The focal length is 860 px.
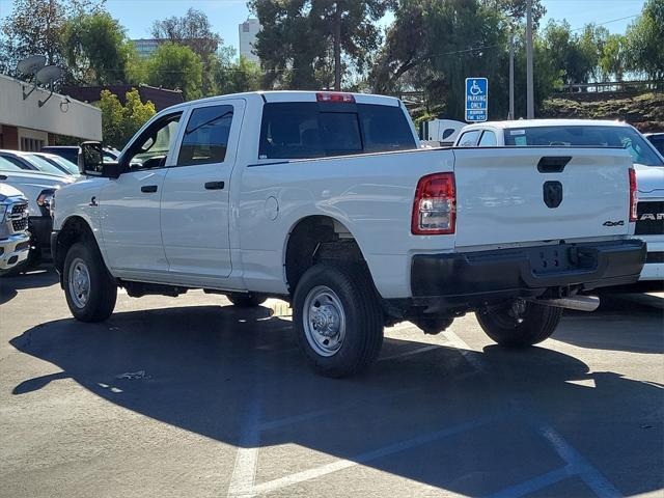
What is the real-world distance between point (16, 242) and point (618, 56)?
2304 inches

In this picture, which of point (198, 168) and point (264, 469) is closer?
point (264, 469)

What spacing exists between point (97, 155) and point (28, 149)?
23.7 meters

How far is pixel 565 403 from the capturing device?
5918mm

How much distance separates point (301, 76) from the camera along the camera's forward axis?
181 feet

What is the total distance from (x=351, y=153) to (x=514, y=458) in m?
3.87

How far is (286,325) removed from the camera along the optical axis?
9273 millimetres

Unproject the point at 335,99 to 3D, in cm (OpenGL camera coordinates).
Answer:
(3, 140, -802)

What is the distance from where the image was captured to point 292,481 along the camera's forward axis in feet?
15.0

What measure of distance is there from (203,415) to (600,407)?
2.69m

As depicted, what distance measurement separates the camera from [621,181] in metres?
6.51

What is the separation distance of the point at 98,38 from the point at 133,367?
60520 mm

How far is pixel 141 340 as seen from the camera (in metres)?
8.46

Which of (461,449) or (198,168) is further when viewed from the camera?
(198,168)

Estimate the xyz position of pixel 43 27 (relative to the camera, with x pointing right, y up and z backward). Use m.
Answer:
(-21.39, 16.40, -63.50)

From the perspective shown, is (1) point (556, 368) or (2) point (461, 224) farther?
(1) point (556, 368)

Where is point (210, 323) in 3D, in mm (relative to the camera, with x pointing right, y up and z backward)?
(-1345, -818, -9461)

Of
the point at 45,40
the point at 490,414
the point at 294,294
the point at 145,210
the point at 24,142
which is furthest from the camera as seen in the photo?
the point at 45,40

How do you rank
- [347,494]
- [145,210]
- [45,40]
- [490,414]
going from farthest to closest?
[45,40]
[145,210]
[490,414]
[347,494]

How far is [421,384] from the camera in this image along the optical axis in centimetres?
652

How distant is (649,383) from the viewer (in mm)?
6441

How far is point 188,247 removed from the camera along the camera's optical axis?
7867 mm

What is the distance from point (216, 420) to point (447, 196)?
2.13m
